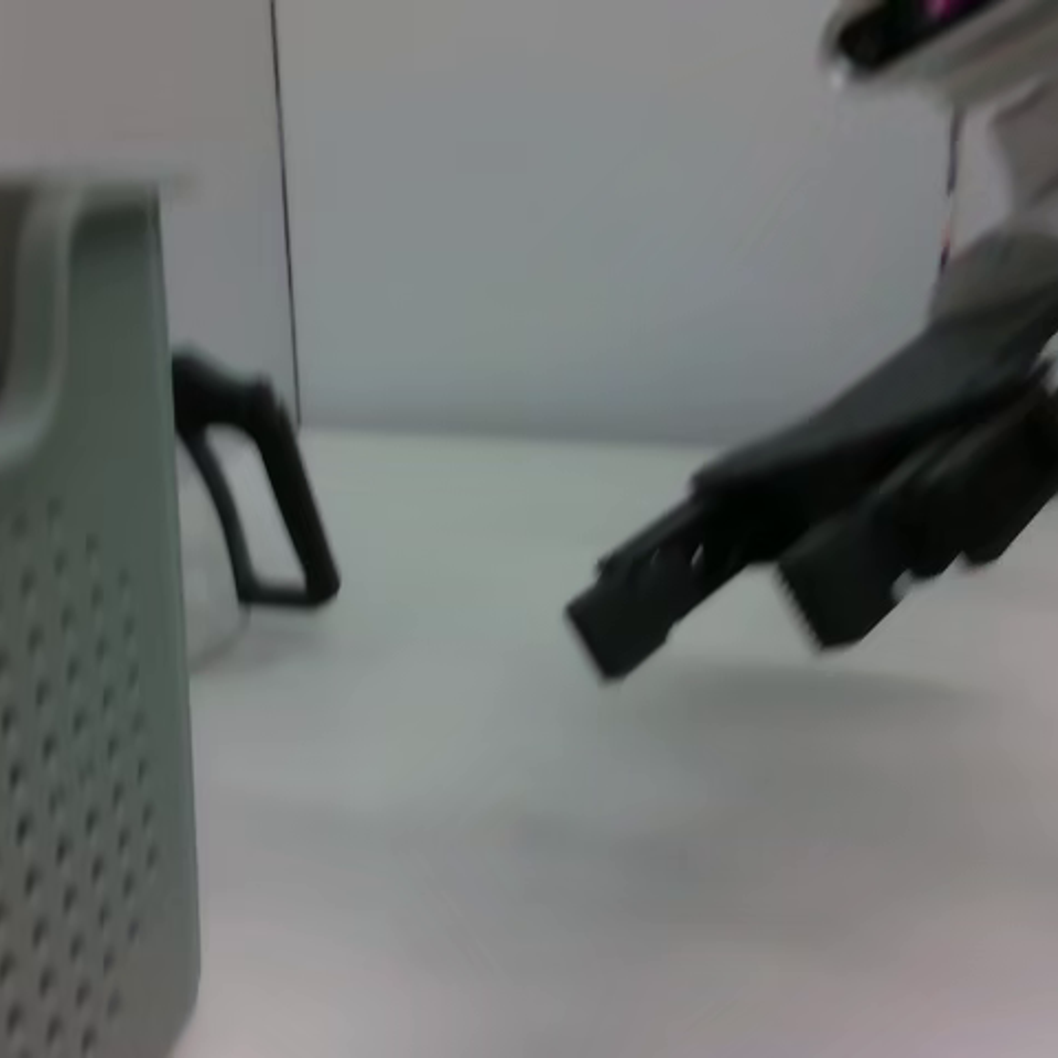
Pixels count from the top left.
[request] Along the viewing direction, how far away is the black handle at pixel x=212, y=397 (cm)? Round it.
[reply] 47 centimeters from the camera.
